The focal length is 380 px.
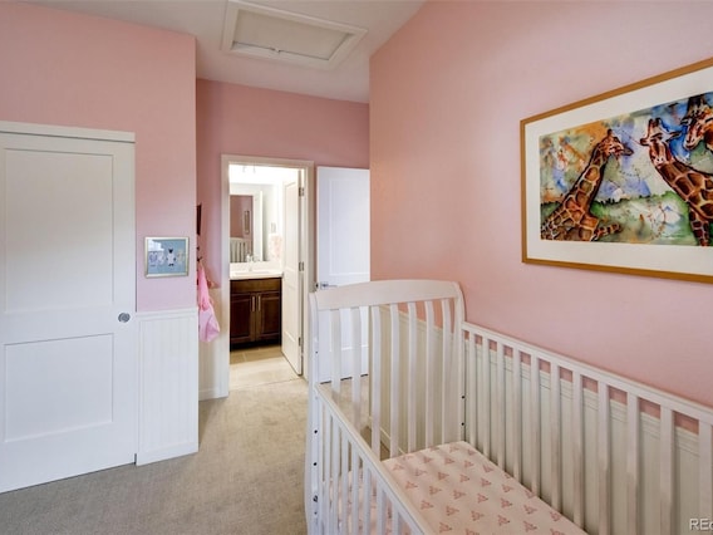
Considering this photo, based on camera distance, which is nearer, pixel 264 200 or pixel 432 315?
pixel 432 315

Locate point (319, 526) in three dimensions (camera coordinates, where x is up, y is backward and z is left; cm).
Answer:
(-98, -145, 14)

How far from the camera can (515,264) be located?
158 cm

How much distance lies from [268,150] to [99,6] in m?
1.47

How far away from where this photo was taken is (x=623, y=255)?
1.17 m

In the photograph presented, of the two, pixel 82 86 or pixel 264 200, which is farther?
pixel 264 200

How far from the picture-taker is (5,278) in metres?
2.17

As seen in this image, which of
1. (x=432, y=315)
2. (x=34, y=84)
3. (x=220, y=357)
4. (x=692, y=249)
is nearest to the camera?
(x=692, y=249)

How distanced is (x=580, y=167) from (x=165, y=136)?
2.34 meters

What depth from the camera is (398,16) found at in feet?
7.39

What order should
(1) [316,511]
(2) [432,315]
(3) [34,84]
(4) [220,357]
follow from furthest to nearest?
1. (4) [220,357]
2. (3) [34,84]
3. (2) [432,315]
4. (1) [316,511]

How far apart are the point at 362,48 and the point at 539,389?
2.41 m

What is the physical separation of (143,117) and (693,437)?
2.97 metres

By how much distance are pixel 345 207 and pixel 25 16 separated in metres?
2.42

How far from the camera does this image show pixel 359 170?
3.70 m

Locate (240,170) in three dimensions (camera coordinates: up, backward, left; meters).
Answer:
(1.23, -4.88, 1.46)

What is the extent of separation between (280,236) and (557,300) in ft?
13.4

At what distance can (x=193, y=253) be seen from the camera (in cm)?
258

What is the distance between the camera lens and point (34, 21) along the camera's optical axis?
220cm

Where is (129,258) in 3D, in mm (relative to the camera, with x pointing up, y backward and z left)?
(58, -2404, 1387)

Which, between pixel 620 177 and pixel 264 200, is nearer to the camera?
pixel 620 177

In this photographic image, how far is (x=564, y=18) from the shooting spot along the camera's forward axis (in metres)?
1.34

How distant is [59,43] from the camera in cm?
224
